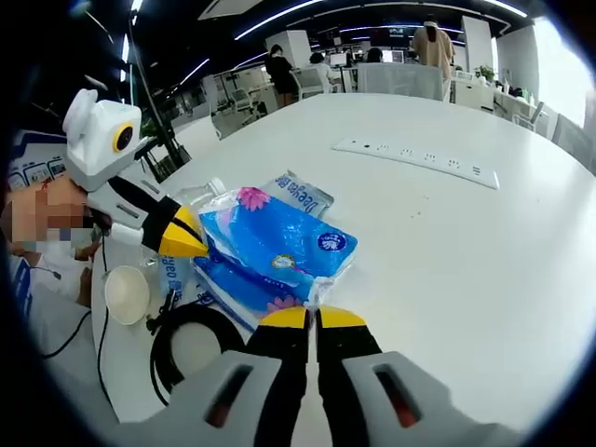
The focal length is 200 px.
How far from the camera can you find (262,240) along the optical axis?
0.158m

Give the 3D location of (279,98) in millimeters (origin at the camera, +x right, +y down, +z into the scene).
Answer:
(-570, -2433, 3454)

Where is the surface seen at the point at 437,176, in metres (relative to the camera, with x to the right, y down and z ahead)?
(0.181, -0.057, 0.228)

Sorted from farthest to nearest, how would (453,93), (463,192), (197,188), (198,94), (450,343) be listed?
(198,94), (453,93), (197,188), (463,192), (450,343)

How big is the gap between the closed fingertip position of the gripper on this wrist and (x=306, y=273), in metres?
0.022

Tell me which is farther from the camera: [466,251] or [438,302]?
[466,251]

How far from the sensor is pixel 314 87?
234.2 centimetres

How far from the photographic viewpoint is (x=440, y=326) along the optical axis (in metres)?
0.106

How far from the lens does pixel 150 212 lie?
145 mm

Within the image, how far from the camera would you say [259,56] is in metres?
4.063

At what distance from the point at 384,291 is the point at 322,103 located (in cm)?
72.9

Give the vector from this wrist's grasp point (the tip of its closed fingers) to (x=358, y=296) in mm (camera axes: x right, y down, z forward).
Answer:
(29, 8, 16)

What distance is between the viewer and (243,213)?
17.1cm

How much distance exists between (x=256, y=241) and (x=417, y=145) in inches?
12.43

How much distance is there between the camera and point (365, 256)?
0.557ft

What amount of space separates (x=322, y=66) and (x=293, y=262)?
9.631 feet

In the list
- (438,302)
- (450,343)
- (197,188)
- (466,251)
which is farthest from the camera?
(197,188)

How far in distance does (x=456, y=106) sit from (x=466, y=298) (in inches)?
29.55

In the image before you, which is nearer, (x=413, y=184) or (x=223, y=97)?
(x=413, y=184)

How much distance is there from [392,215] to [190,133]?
2.038m

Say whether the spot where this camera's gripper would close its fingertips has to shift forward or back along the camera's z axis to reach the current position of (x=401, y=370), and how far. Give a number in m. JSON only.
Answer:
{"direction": "back", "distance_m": 0.083}

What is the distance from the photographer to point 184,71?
11.297 ft

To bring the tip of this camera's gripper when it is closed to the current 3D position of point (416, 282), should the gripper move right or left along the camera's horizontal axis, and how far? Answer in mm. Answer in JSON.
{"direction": "right", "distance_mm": 79}

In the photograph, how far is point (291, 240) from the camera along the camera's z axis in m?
0.154

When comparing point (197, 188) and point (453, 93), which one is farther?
point (453, 93)

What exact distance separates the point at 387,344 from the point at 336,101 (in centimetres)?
79.3

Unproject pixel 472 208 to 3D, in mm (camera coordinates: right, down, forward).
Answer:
(197, -11, 174)
